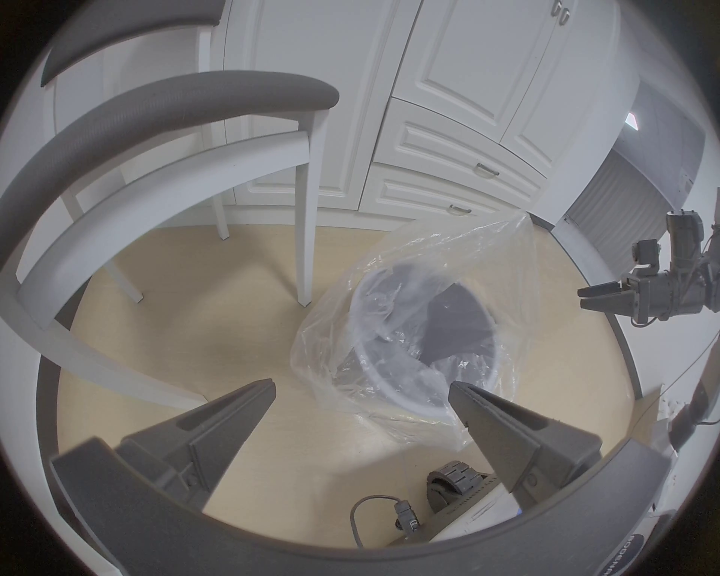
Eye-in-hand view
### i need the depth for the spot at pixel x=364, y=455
Relative to the camera, the spot at pixel x=364, y=455 sits at a depth of 0.316 m.

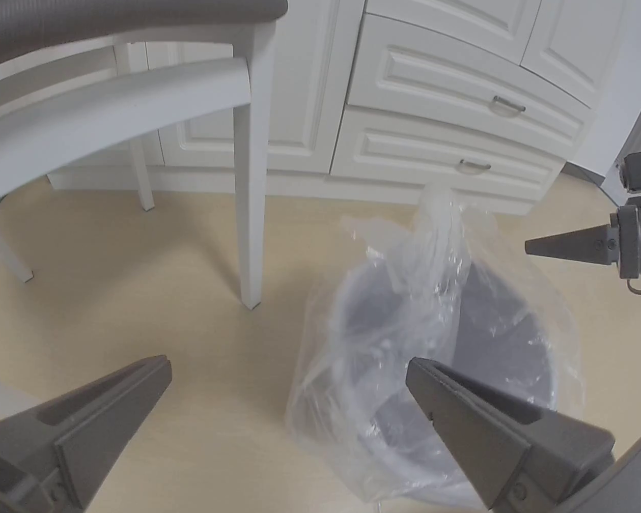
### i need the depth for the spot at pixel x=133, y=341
Relative to the camera, the spot at pixel x=133, y=341 sits at a depth of 0.358 m.

